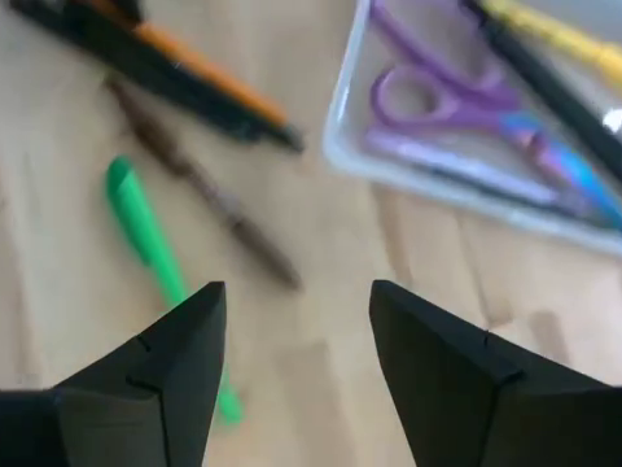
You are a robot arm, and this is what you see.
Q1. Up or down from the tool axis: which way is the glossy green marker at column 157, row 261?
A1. Down

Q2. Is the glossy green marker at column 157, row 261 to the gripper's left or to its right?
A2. Left

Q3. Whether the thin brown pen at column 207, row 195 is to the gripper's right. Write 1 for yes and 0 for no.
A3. 0

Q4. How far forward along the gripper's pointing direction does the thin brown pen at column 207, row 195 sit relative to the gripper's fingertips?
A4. Around 11.2 centimetres

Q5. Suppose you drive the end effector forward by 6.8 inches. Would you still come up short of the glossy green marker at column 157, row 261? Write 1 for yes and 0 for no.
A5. 0

